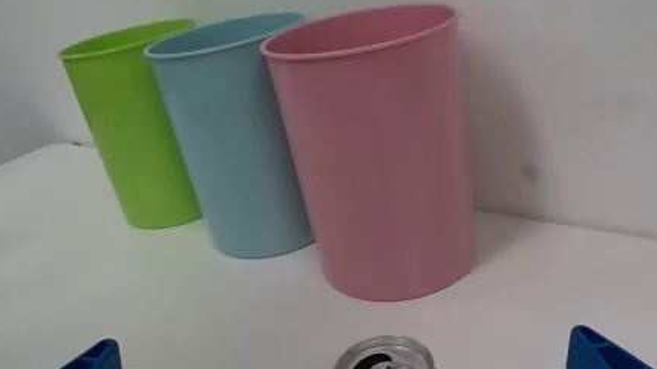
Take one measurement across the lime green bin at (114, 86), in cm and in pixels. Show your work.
Actual size ≈ 25.1 cm
Opposite edges: (126, 29), (133, 223)
Size in the image = sqrt((133 - 126)^2 + (223 - 29)^2) = 194 px
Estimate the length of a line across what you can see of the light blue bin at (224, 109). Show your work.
Actual size ≈ 26.6 cm
Opposite edges: (222, 21), (263, 257)
Size in the image = sqrt((263 - 222)^2 + (257 - 21)^2) = 240 px
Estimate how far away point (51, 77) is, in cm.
105.5
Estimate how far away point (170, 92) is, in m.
0.566
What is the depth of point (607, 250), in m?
0.528
